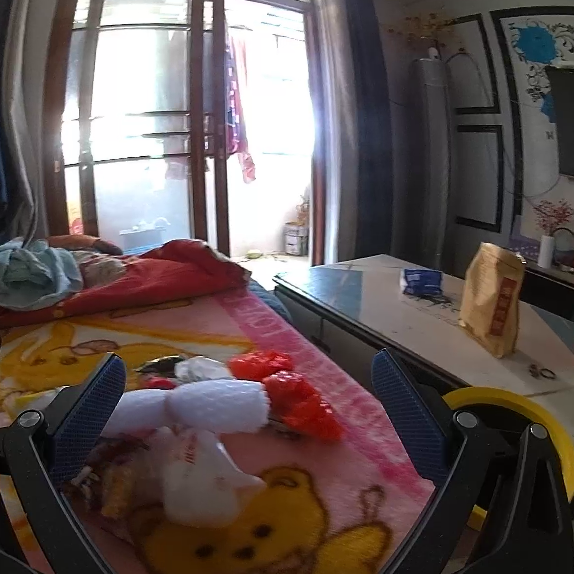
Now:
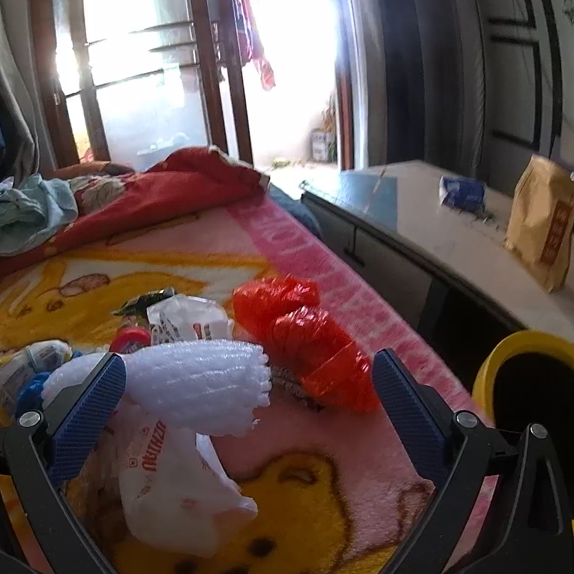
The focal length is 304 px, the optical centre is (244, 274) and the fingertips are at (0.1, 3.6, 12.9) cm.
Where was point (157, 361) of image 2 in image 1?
[196, 391]
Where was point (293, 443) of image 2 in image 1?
[278, 461]
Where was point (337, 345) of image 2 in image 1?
[308, 394]
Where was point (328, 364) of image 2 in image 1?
[303, 406]
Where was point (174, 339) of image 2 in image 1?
[201, 380]
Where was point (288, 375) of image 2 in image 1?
[273, 416]
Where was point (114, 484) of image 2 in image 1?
[151, 485]
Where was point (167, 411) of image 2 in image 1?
[204, 420]
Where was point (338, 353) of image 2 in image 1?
[310, 399]
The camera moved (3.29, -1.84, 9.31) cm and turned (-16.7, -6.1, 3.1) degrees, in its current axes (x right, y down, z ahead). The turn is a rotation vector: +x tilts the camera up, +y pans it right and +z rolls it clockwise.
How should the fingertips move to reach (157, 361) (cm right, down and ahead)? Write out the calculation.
Same point in image 1: (196, 391)
Lens distortion: small
With the camera's turn undone = (196, 391) rotated by (16.7, 6.1, -3.1) degrees = (235, 298)
Parallax in x = 235 − 157 = 78 px
Pixels from centre = 235 − 244 = -9 px
Depth = (focal length × move right − pixels from centre × move ahead) / parallax = (304 × 3.29 − (-9) × 9.31) / 78 = (1000.16 − (-83.79)) / 78 = 1083.95 / 78 = 13.9 cm
Right of the camera ≈ -4.2 cm
Down from the camera ≈ 4.2 cm
From the fingertips = (right, down, depth) − fingertips = (-4.2, 4.2, 13.9) − (0.1, 3.6, 12.9) = (-4.3, 0.6, 1.0) cm
If I closed now, would that point be between the fingertips? maybe
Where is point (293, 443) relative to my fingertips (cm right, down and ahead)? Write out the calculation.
Same point in image 1: (278, 461)
Lens distortion: too large to triangulate
Depth by eye ≈ 17.7 cm
Right of the camera ≈ 3.2 cm
Down from the camera ≈ 11.2 cm
From the fingertips = (right, down, depth) − fingertips = (3.2, 11.2, 17.7) − (0.1, 3.6, 12.9) = (3.1, 7.6, 4.8) cm
If I closed now, would that point be between the fingertips? no
